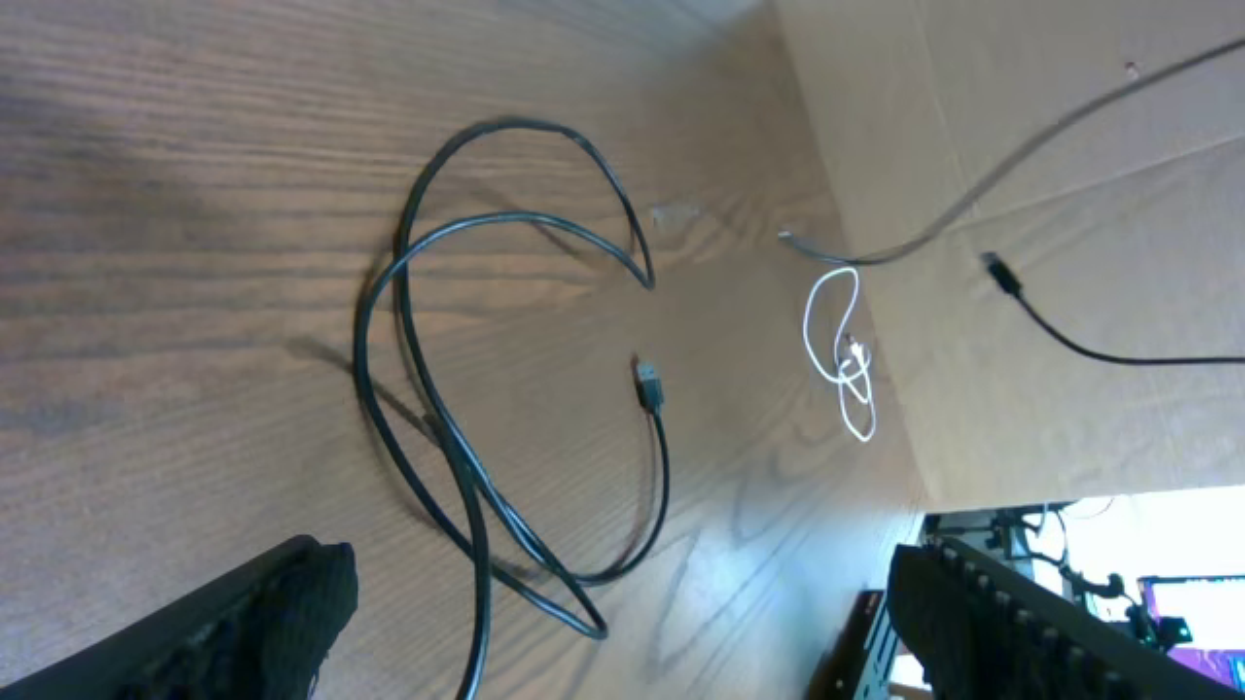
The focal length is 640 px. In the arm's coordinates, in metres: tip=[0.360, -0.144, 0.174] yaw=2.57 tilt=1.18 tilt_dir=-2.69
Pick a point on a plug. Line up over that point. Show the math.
Plug: pixel (650, 395)
Spot straight below the gripper: (166, 609)
Gap right in the image ≈ 0.243 m
Gap up in the image ≈ 0.148 m
Image right, in the arm's axes = (cos(yaw), sin(yaw)) = (cos(2.57), sin(2.57)) = (-0.841, 0.541)
Image up, in the arm's axes = (-sin(yaw), cos(yaw)) = (-0.541, -0.841)
Move = gap right * image right + gap up * image up = 0.243 * (-0.841, 0.541) + 0.148 * (-0.541, -0.841) = (-0.284, 0.007) m
New position = tip + move = (0.360, -0.144) + (-0.284, 0.007) = (0.076, -0.137) m
Distance to move = sqrt((-0.284)^2 + 0.007^2) = 0.284 m
Lined up before moving (within 0.02 m)? 0.284 >= 0.02, so no
